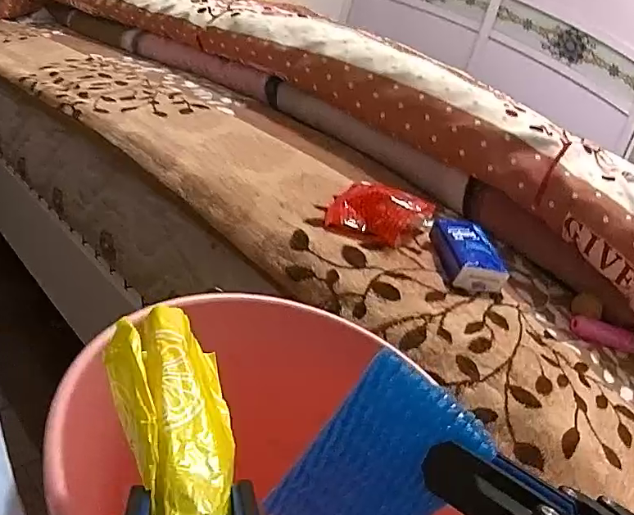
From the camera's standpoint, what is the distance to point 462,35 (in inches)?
99.16

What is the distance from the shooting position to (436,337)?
1.254 feet

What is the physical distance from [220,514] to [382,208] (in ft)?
1.25

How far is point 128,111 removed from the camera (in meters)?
0.62

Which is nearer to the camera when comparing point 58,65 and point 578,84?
point 58,65

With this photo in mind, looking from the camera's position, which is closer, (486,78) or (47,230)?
(47,230)

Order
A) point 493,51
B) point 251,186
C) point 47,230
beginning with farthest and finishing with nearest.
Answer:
point 493,51
point 47,230
point 251,186

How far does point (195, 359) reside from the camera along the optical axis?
13.3 cm

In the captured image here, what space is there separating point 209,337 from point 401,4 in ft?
9.60

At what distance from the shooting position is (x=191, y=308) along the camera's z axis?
27.2 centimetres

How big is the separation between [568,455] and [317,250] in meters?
0.26

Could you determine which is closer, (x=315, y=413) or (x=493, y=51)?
(x=315, y=413)

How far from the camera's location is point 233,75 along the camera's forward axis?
0.78 meters

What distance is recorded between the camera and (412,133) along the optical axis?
22.89 inches

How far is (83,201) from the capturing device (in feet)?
2.14

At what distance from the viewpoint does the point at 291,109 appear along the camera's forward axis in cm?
72.3

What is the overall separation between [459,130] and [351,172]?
136 millimetres

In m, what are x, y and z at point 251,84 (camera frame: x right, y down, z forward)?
(-0.090, -0.276, 0.765)

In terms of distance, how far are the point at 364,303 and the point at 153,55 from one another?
2.411 feet

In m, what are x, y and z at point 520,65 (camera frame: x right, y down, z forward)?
(1.095, -1.026, 2.356)

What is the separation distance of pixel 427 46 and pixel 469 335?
8.736ft

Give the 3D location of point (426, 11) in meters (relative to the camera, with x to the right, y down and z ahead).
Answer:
(0.689, -1.416, 2.605)

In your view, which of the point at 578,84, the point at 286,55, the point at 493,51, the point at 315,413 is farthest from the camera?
the point at 493,51
